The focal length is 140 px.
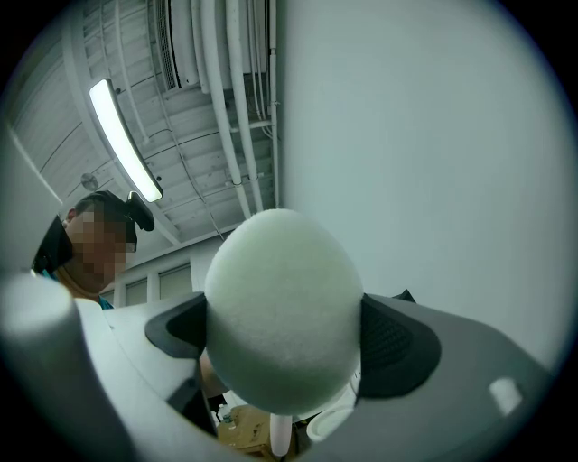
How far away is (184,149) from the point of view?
1067mm

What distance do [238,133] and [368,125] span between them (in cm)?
125.5

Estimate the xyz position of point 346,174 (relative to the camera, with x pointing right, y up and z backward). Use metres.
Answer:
(0.297, 0.272, -0.635)

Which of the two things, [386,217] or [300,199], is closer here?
[386,217]

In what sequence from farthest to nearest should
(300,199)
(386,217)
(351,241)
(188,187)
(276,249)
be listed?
(188,187) > (300,199) > (351,241) > (386,217) > (276,249)

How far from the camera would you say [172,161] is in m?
1.089

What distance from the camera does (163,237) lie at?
5.623 feet

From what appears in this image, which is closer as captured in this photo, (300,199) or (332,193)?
(332,193)

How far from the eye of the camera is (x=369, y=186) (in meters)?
0.531

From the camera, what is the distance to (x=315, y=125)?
680 millimetres

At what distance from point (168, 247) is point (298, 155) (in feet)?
7.102

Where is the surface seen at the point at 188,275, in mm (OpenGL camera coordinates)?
(-1516, -723, -1767)

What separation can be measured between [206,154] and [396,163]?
1.597 m

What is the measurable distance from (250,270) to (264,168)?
180.6cm

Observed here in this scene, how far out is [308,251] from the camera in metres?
0.069

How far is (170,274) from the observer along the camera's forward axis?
1.767 metres

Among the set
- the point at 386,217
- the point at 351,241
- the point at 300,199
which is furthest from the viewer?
the point at 300,199

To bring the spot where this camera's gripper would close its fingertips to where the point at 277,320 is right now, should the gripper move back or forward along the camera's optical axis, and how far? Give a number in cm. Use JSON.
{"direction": "back", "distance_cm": 5.1}

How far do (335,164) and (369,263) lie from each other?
573 millimetres

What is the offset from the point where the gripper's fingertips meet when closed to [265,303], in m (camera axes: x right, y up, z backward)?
(-0.003, 0.019, 0.049)

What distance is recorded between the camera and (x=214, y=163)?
52.84 inches

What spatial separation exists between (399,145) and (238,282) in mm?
581

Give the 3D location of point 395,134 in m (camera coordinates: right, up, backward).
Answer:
(0.367, 0.320, -0.341)

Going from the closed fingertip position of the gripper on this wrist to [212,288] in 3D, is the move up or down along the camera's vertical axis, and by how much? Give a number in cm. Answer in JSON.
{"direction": "up", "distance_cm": 2.1}

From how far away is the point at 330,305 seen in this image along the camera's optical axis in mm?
61

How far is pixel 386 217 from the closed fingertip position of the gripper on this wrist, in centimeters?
58.9

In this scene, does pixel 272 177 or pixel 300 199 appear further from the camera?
pixel 272 177
